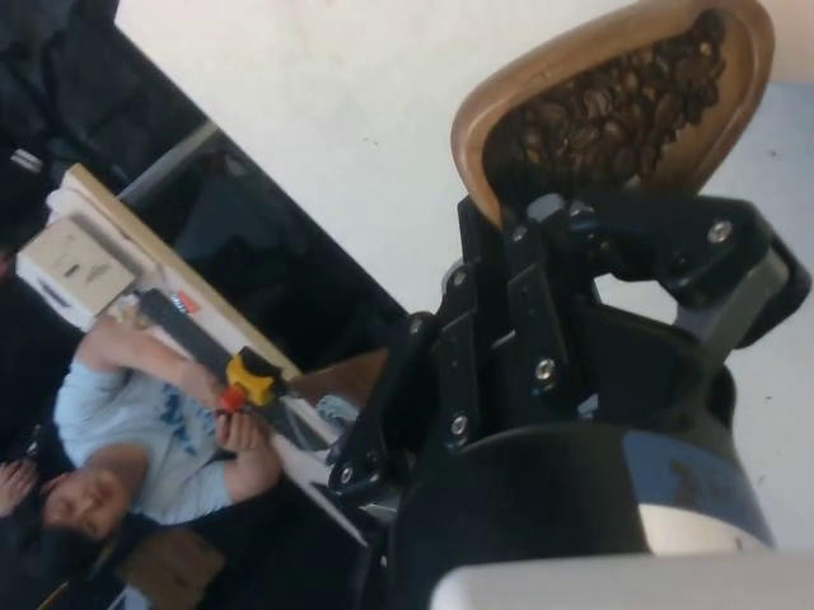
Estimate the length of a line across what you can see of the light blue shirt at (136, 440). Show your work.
True span ~ 42.4 cm
Edge pixels: (56, 402), (224, 482)
Span in the image = sqrt((224 - 56)**2 + (482 - 402)**2) = 186 px
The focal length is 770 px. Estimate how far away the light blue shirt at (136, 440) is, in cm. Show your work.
Depth = focal length * true span / span in the image = 770 * 42.4 / 186 = 175.5 cm
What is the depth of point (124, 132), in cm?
161.0
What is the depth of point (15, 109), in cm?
221.3
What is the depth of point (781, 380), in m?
0.514
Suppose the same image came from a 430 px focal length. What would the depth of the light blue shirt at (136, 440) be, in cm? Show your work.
Depth = focal length * true span / span in the image = 430 * 42.4 / 186 = 98.0 cm
